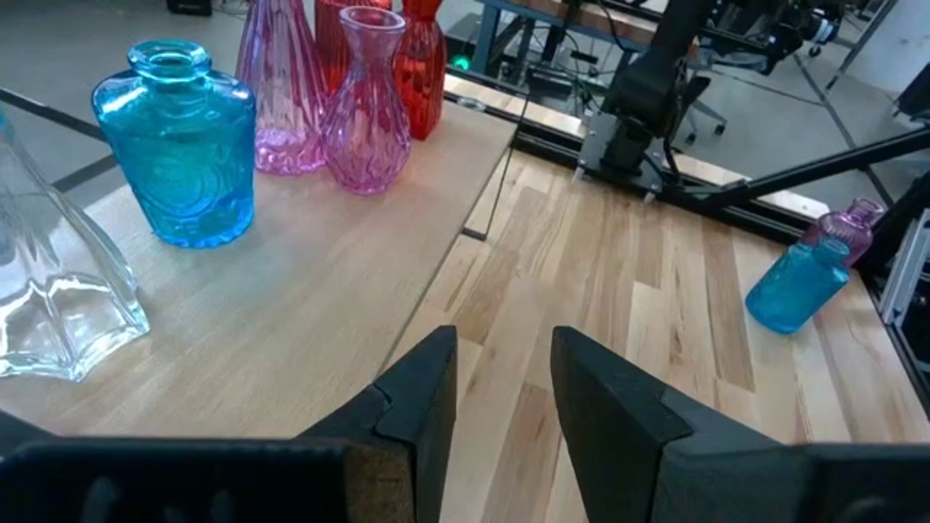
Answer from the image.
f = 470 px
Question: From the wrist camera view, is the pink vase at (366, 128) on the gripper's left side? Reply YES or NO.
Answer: YES

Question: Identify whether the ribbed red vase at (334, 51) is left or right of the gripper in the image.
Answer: left

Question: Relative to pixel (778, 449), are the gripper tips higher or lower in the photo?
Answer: higher

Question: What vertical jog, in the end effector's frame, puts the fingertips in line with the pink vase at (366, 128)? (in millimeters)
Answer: up by 36mm

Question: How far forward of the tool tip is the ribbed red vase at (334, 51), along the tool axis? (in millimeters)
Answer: 310mm

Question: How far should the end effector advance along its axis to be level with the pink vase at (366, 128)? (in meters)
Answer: 0.205m

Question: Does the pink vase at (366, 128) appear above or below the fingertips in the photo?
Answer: above

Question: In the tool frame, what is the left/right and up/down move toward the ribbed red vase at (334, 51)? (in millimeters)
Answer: left by 117mm / up by 88mm

